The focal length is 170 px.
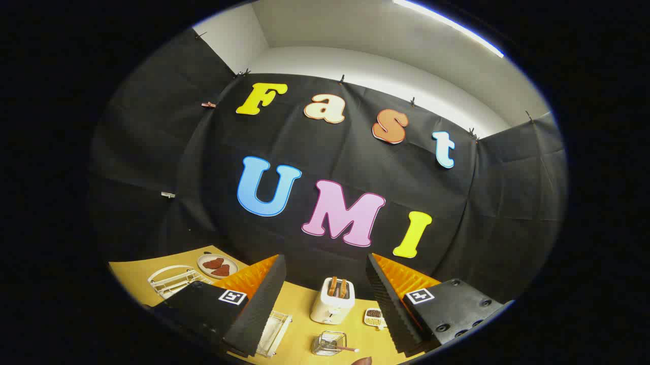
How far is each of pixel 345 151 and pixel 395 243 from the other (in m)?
0.631

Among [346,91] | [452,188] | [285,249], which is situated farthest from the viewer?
[346,91]

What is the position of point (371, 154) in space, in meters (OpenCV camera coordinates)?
(0.228, -0.214, 0.866)

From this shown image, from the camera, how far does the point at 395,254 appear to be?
794mm

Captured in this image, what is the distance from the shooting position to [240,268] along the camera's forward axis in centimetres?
64.8

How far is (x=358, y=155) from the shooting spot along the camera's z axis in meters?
0.862

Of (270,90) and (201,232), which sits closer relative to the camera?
(201,232)

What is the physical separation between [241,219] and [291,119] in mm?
697

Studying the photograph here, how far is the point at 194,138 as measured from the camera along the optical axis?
0.788 meters

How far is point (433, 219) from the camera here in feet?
2.715

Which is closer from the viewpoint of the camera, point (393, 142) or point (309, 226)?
point (309, 226)

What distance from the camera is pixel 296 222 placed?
786 millimetres

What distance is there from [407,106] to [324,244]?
114.8cm

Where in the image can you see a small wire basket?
(330, 343)

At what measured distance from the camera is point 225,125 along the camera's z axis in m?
0.848

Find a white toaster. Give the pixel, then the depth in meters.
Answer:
(332, 301), 0.426 meters

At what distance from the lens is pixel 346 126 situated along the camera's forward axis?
88.8 cm

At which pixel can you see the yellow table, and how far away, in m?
[300,309], 0.487 m

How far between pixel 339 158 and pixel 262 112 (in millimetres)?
599

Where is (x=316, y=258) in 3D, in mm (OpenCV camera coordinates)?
(-66, 398, 766)

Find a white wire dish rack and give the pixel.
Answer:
(172, 281)
